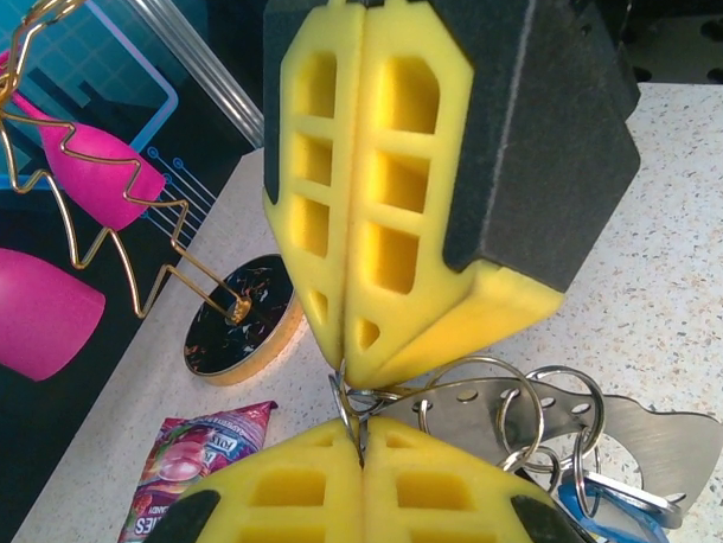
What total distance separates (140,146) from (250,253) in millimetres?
264

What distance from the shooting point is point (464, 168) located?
0.057 metres

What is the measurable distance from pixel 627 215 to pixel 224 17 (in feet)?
2.196

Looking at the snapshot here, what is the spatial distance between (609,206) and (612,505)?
10.2 centimetres

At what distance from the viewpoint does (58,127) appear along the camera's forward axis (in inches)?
16.38

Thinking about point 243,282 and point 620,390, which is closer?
point 620,390

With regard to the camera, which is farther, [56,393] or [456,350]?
[56,393]

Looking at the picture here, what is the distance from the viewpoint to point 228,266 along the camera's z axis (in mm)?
610

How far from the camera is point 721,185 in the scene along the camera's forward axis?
0.301 meters

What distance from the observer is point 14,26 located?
57.3cm

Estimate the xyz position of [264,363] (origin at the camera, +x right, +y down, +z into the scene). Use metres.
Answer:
(-0.092, 0.087, 0.438)

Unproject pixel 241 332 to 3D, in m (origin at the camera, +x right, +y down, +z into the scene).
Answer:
(-0.121, 0.061, 0.463)

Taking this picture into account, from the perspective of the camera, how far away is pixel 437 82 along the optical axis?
2.41 inches

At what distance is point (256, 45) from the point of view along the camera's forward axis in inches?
29.40

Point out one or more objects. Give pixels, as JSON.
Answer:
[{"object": "blue tag", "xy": [608, 518]}, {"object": "steel key", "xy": [644, 438]}, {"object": "keyring", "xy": [343, 400]}]

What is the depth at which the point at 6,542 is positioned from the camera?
19.17 inches

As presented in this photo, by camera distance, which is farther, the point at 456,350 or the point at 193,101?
the point at 193,101

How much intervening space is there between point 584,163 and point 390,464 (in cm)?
5.5
